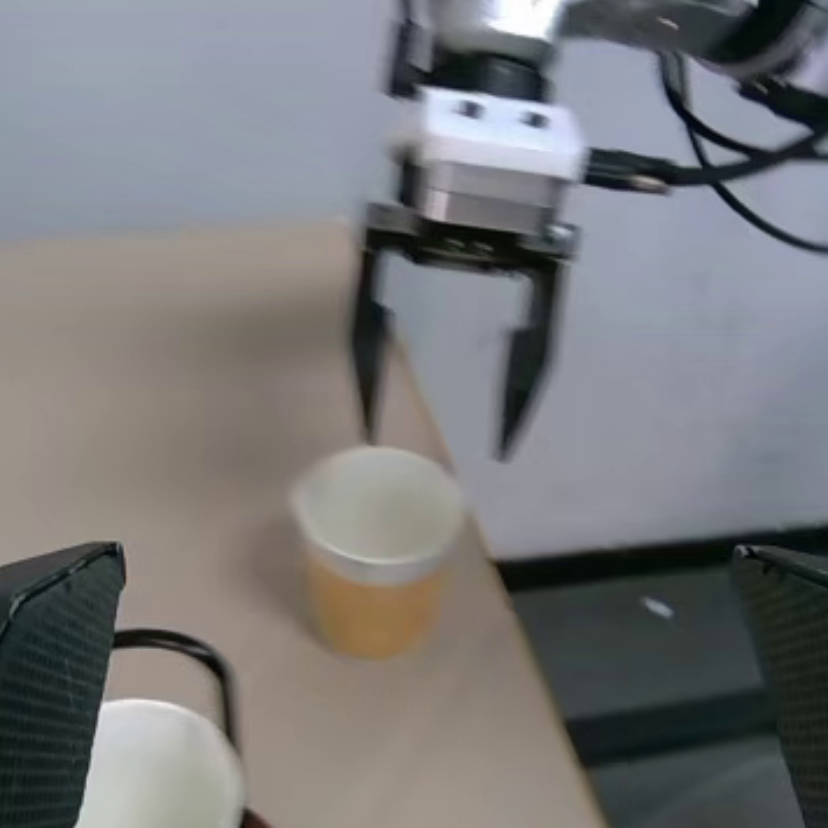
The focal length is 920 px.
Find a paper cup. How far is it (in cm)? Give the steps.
Pixel: (379, 511)
Opposite edges: (365, 446), (407, 649)
Apparent span = √((407 − 365)² + (649 − 446)²) = 207 px
Physical span ≈ 9.8 cm
Distance = focal length × physical span / apparent span = 920 × 9.8 / 207 = 43.6 cm
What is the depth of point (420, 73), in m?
0.328
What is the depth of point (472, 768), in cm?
40.0
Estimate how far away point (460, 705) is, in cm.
42.1
